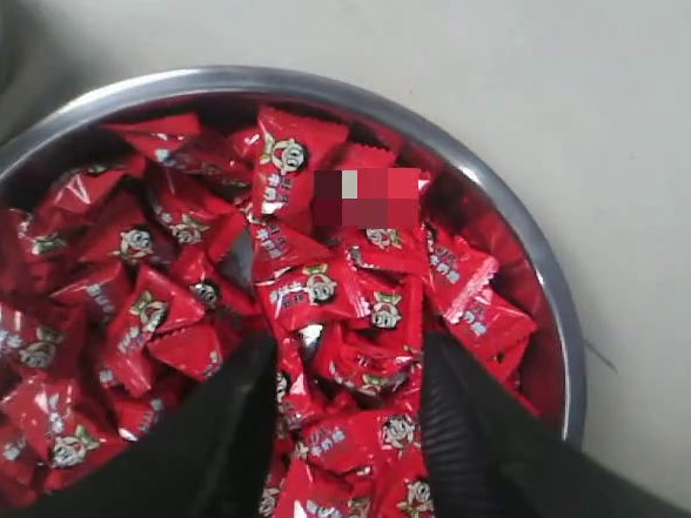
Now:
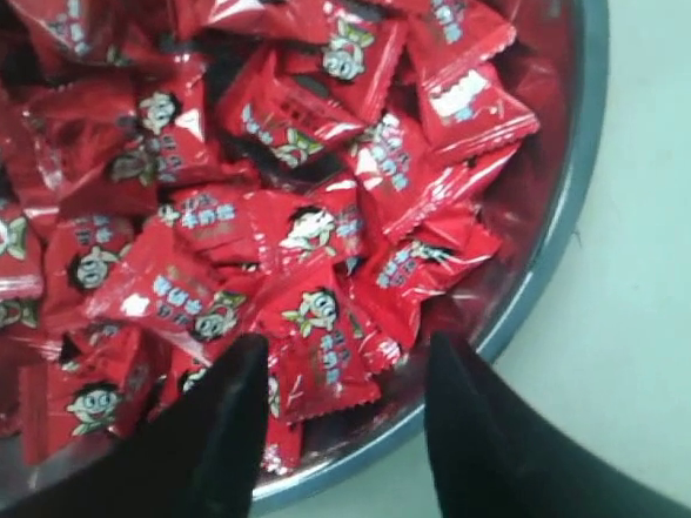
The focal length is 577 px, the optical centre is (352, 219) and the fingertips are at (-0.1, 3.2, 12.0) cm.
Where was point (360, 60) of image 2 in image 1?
[396, 313]
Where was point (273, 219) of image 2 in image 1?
[371, 432]
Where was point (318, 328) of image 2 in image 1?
[424, 512]
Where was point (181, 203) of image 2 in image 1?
[308, 439]
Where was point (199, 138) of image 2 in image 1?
[306, 395]
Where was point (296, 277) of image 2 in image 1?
[399, 472]
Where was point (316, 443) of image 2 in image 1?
out of view
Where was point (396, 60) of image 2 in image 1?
[421, 305]
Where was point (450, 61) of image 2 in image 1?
[457, 295]
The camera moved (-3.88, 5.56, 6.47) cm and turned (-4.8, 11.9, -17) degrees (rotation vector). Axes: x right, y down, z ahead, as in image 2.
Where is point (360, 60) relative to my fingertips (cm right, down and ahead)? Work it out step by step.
Same point in image 1: (396, 313)
Lens distortion: small
With the camera's turn undone = (396, 313) rotated by (4.8, -11.9, 17) degrees = (255, 256)
Parallax in y = 256 - 60 = 196 px
Pixels from centre = 256 - 219 = 37 px
Depth = (focal length * move down - pixels from centre * move ahead) / parallax = (577 * 5.56 - 37 * 6.47) / 196 = (3208.12 - 239.39) / 196 = 2968.73 / 196 = 15.1 cm
Right of the camera = (x - centre x) * depth / focal length = (360 - 352) * 15.1 / 577 = 0.2 cm
Down from the camera = (y - centre y) * depth / focal length = (60 - 219) * 15.1 / 577 = -4.2 cm
From the fingertips = (right, down, depth) - fingertips = (0.2, -4.2, 15.1) - (-0.1, 3.2, 12.0) = (0.3, -7.4, 3.1) cm
Between the fingers? no
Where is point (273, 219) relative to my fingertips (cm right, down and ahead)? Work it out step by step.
Same point in image 1: (371, 432)
Lens distortion: small
With the camera's turn undone = (371, 432) rotated by (4.8, -11.9, 17) degrees = (196, 362)
Parallax in y = 362 - 219 = 143 px
Pixels from centre = 362 - 219 = 143 px
Depth = (focal length * move down - pixels from centre * move ahead) / parallax = (577 * 5.56 - 143 * 6.47) / 143 = (3208.12 - 925.21) / 143 = 2282.91 / 143 = 16.0 cm
Right of the camera = (x - centre x) * depth / focal length = (273 - 352) * 16.0 / 577 = -2.2 cm
Down from the camera = (y - centre y) * depth / focal length = (219 - 219) * 16.0 / 577 = 0.0 cm
From the fingertips = (right, down, depth) - fingertips = (-2.2, 0.0, 16.0) - (-0.1, 3.2, 12.0) = (-2.1, -3.2, 4.0) cm
Between the fingers? no
